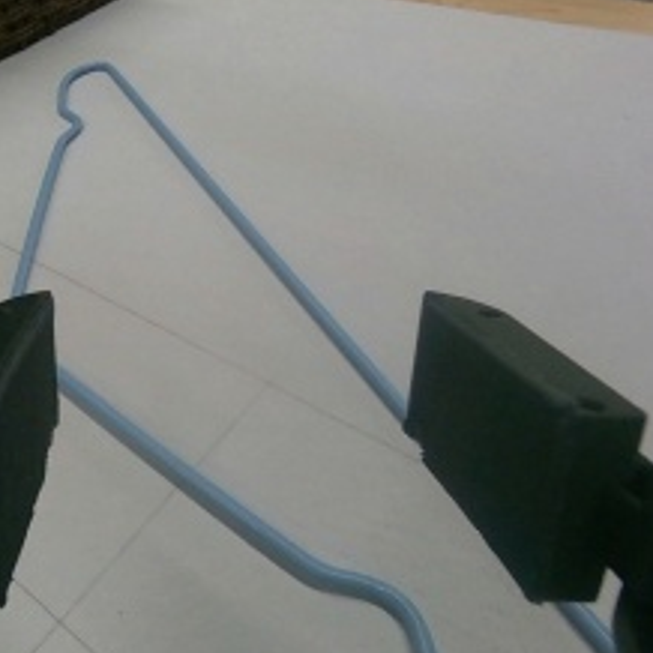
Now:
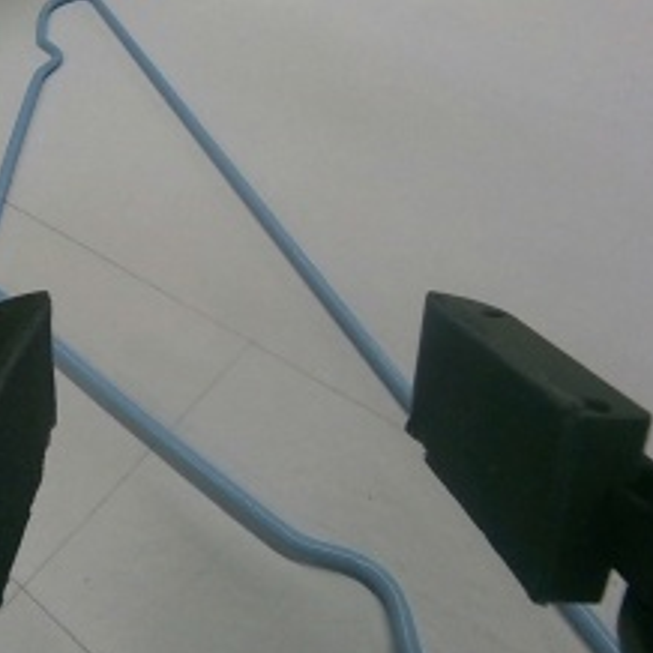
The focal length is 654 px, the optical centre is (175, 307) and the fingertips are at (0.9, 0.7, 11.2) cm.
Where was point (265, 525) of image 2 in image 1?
[286, 555]
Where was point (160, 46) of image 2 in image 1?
[172, 110]
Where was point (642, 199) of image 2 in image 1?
[640, 232]
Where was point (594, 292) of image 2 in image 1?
[596, 322]
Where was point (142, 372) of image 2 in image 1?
[165, 414]
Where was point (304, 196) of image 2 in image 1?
[312, 242]
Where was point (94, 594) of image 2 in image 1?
[128, 626]
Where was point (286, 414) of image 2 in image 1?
[302, 449]
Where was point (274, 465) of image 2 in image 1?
[293, 498]
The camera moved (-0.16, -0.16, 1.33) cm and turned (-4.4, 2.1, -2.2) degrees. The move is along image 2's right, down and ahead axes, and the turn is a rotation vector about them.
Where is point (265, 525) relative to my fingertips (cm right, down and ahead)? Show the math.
Match in image 1: (286, 555)
Lens distortion: small
With the camera's turn undone = (286, 555) rotated by (4.4, -2.1, 2.2) degrees = (251, 501)
Shift in y = 501 − 525 = -24 px
Pixels from centre = 501 − 307 = 194 px
Depth = (focal length × move down − pixels from centre × move ahead) ÷ shift = (654 × (-0.16) − 194 × 1.33) ÷ (-24) = (-104.64 − 258.02) ÷ (-24) = -362.66 ÷ (-24) = 15.1 cm
Right of the camera = (x − centre x) × depth ÷ focal length = (265 − 175) × 15.1 ÷ 654 = 2.1 cm
Down from the camera = (y − centre y) × depth ÷ focal length = (525 − 307) × 15.1 ÷ 654 = 5.0 cm
Offset = (right, down, depth) − fingertips = (2.1, 5.0, 15.1) − (0.9, 0.7, 11.2) = (1.2, 4.3, 3.9) cm
Would the fingertips close on that exact spot? no
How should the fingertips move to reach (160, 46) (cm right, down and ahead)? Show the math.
Match in image 1: (172, 110)
Lens distortion: small
With the camera's turn undone = (172, 110) rotated by (4.4, -2.1, 2.2) degrees = (156, 53)
Shift in y = 53 − 46 = 7 px, too small to triangulate
Depth by eye ≈ 31.9 cm
Right of the camera = (x − centre x) × depth ÷ focal length = (160 − 175) × 31.9 ÷ 654 = -0.7 cm
Down from the camera = (y − centre y) × depth ÷ focal length = (46 − 307) × 31.9 ÷ 654 = -12.7 cm
Offset = (right, down, depth) − fingertips = (-0.7, -12.7, 31.9) − (0.9, 0.7, 11.2) = (-1.6, -13.4, 20.7) cm
Would the fingertips close on that exact spot? no
